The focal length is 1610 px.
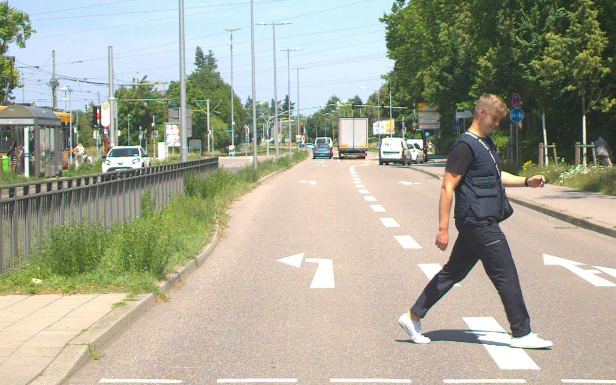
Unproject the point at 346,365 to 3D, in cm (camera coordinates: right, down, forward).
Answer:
(26, 114, 1076)

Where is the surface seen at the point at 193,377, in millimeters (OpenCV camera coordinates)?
(-719, 1159, 10216)

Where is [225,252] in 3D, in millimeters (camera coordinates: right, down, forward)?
(-1086, 779, 21080)

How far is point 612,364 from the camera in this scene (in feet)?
35.6

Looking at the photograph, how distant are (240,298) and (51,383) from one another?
5559 millimetres

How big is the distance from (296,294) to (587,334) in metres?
3.88

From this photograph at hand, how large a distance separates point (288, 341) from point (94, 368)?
203 centimetres

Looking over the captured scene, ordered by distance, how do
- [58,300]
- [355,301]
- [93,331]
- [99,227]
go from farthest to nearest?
[99,227] > [355,301] > [58,300] > [93,331]

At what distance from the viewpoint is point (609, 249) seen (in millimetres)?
22344

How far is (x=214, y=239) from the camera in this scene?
21.8 meters

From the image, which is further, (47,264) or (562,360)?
(47,264)

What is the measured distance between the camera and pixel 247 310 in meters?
14.3

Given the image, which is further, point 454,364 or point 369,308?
point 369,308

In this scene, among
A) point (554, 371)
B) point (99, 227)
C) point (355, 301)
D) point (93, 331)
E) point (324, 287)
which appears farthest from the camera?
point (99, 227)

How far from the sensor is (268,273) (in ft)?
59.7

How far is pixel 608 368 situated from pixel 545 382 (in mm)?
790

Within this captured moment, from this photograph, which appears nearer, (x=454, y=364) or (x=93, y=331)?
(x=454, y=364)

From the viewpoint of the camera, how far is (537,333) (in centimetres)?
1139

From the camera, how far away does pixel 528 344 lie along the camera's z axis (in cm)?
1138

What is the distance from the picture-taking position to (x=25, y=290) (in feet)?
48.2

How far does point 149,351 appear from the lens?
11483 millimetres

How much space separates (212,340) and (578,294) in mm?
4944

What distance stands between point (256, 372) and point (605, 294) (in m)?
6.04
